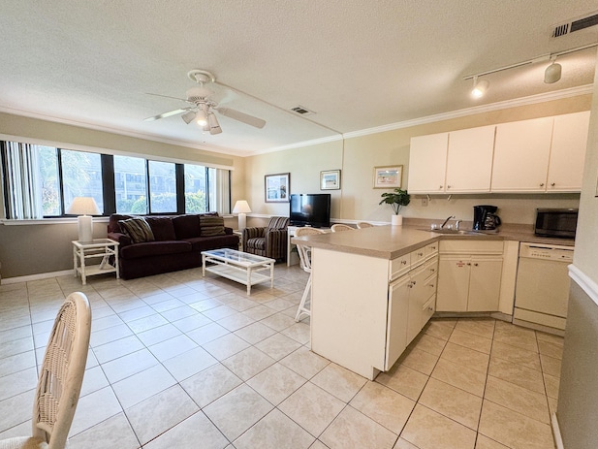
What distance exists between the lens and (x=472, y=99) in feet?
9.46

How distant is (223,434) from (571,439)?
5.39 feet

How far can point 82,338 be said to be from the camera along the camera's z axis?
60 centimetres

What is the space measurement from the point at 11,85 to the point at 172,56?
7.24 feet

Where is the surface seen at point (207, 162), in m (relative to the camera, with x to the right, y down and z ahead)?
(-2.10, -1.43, 5.74)

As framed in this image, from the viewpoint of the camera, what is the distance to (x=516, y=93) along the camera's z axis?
8.97 ft

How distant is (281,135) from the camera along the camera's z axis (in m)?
4.63

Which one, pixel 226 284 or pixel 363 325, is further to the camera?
pixel 226 284

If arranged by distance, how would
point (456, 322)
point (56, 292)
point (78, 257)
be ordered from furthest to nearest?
point (78, 257)
point (56, 292)
point (456, 322)

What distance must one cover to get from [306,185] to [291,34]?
3336mm

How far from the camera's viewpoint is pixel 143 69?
7.84 ft

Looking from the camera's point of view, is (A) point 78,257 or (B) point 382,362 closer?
(B) point 382,362

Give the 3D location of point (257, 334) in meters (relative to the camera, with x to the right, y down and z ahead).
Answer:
(-0.38, 1.02, 2.29)

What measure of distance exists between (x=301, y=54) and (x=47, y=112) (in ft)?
13.1

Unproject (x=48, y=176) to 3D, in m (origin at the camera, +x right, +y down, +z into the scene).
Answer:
(-3.91, -0.76, 3.90)

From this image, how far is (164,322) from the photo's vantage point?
98.2 inches

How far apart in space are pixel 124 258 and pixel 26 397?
2.46m

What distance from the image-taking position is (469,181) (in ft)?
9.62

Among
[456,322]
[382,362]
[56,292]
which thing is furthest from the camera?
[56,292]

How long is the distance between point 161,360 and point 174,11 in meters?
2.49

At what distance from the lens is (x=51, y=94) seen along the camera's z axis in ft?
9.93

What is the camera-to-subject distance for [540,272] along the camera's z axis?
2.39 m

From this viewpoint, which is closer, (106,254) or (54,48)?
(54,48)
